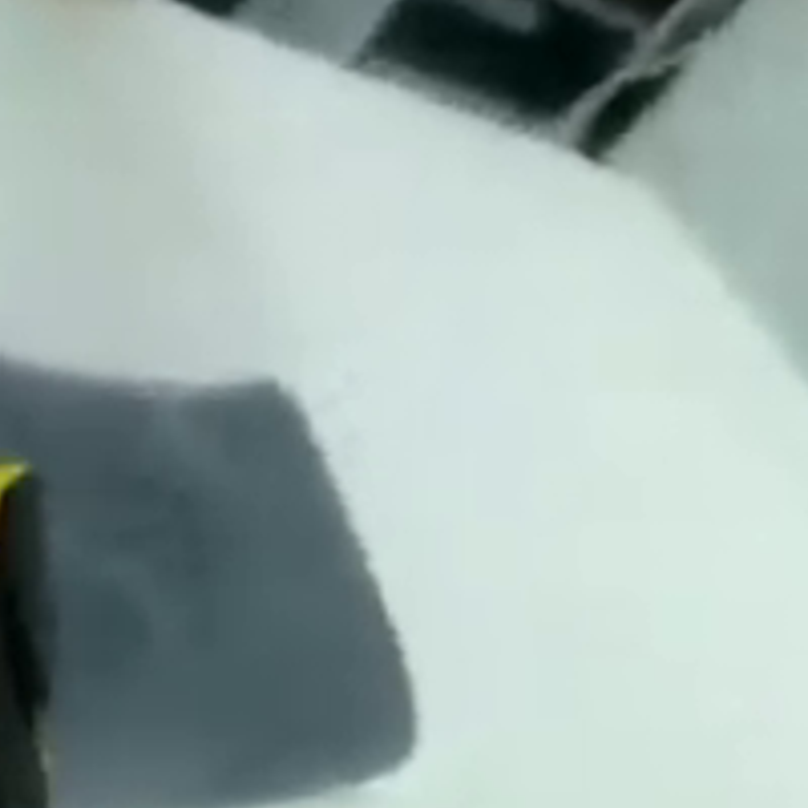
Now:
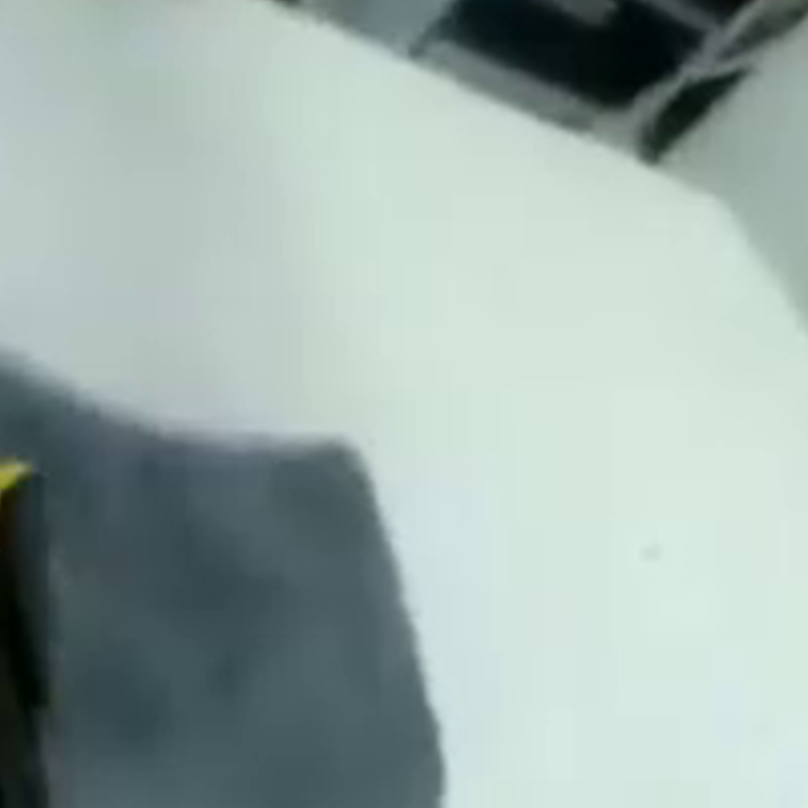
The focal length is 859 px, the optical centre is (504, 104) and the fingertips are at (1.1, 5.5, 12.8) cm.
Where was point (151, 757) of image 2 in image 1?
[135, 684]
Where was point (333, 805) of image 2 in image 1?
[309, 729]
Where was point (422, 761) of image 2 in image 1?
[390, 679]
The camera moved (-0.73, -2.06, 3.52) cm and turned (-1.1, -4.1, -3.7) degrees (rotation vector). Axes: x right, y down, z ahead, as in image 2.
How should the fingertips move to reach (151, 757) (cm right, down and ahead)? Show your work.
Match in image 1: (135, 684)
Lens distortion: too large to triangulate
Depth by eye ≈ 18.7 cm
Right of the camera ≈ -10.7 cm
Down from the camera ≈ 19.8 cm
Offset = (right, down, depth) − fingertips = (-10.7, 19.8, 18.7) − (1.1, 5.5, 12.8) = (-11.8, 14.3, 5.9) cm
Between the fingers? no
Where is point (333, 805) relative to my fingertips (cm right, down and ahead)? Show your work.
Match in image 1: (309, 729)
Lens distortion: too large to triangulate
Depth by eye ≈ 20.9 cm
Right of the camera ≈ -5.7 cm
Down from the camera ≈ 23.2 cm
Offset = (right, down, depth) − fingertips = (-5.7, 23.2, 20.9) − (1.1, 5.5, 12.8) = (-6.8, 17.7, 8.1) cm
Between the fingers? no
